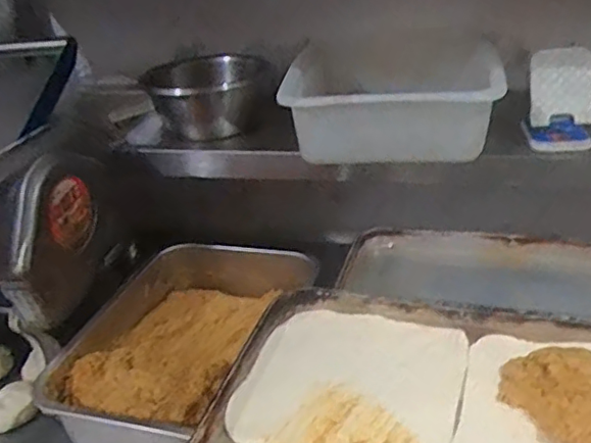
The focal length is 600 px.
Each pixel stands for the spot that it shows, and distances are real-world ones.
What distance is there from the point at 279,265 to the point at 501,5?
0.54m

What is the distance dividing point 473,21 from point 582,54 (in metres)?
0.28

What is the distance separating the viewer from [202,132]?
91.8 centimetres

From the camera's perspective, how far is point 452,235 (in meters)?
0.78

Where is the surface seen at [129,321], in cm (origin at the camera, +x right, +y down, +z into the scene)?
(-23.2, 13.9, 83.9)

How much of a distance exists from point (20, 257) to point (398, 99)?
0.47m

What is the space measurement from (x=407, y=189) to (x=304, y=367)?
477mm

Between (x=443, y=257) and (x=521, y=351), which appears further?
(x=443, y=257)

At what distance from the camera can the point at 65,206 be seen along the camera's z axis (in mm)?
753

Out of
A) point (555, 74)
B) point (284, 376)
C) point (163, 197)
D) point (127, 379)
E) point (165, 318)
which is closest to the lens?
point (284, 376)

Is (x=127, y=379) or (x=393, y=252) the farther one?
(x=393, y=252)

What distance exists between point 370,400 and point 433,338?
104mm

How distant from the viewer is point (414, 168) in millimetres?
954

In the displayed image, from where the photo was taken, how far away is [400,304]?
0.62 metres

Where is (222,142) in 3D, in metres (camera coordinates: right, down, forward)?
(-0.115, -0.123, 0.940)

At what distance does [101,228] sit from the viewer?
2.886 ft

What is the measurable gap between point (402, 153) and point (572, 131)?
224 millimetres

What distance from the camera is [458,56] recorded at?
3.320 feet

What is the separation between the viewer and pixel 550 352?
52.7cm

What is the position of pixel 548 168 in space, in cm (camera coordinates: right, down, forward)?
(42.6, -8.8, 101.2)

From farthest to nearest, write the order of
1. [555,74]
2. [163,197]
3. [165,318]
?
1. [163,197]
2. [165,318]
3. [555,74]

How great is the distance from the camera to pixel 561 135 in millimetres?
756

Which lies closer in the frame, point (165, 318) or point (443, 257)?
point (443, 257)
